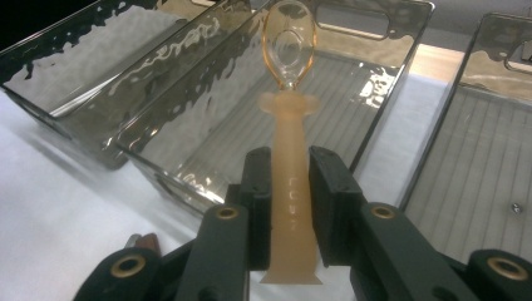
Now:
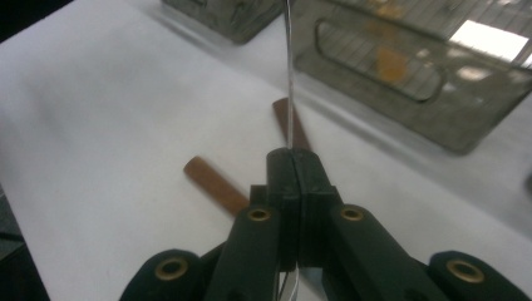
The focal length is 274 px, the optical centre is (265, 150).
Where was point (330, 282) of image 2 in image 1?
on the gripper
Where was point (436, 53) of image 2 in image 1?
hidden
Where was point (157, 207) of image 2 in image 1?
out of view
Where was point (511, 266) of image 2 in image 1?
out of view
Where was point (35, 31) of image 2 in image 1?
out of view
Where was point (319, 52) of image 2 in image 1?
[170, 192]
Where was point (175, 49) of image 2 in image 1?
[46, 178]
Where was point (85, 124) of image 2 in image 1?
out of view
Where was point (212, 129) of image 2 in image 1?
[74, 276]
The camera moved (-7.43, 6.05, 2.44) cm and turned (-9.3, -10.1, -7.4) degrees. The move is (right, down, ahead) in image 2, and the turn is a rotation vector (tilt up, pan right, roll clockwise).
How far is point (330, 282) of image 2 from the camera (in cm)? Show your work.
In image 1: it moves with the camera, so can't triangulate
Estimated depth ≈ 7.2 cm
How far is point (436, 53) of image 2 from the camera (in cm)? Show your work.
In image 1: hidden, so can't triangulate
Estimated depth ≈ 13.2 cm
